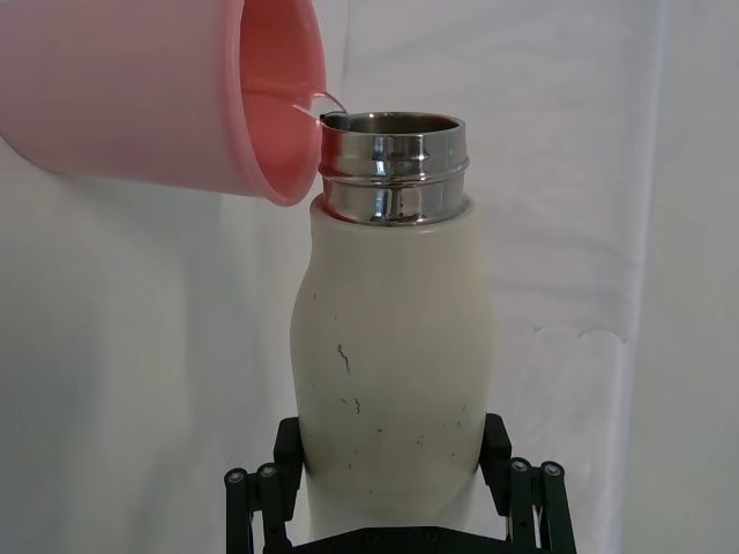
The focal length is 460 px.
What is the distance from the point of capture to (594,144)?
1.357 feet

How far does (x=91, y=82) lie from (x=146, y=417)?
14.8 cm

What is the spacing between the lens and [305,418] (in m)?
0.145

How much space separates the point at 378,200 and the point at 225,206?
18.2cm

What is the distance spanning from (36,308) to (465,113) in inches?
15.49

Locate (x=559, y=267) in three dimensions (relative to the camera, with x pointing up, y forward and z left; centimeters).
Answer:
(1.6, 42.1, -17.3)

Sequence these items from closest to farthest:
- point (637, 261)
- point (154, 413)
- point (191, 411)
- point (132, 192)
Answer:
point (132, 192) < point (154, 413) < point (191, 411) < point (637, 261)

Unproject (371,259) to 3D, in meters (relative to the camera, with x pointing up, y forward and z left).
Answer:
(0.006, 0.112, 0.001)

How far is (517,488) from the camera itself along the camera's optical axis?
5.54 inches

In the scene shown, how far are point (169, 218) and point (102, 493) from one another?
0.121m

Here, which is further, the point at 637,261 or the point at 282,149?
the point at 637,261

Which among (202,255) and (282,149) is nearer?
(282,149)

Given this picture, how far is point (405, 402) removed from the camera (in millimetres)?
125

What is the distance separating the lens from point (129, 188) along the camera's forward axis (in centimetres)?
18.7

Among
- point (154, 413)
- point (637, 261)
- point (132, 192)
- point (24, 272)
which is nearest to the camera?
point (24, 272)

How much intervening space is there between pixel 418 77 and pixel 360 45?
7.2 cm

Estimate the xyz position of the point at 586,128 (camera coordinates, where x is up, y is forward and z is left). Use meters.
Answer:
(0.143, 0.415, -0.195)

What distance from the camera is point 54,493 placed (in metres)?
0.160

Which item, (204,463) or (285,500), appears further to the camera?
(204,463)

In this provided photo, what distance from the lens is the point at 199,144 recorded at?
11.3 cm

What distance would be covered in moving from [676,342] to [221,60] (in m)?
0.468

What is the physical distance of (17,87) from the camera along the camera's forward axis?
0.397 ft

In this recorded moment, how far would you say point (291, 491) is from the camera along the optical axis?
0.147 metres
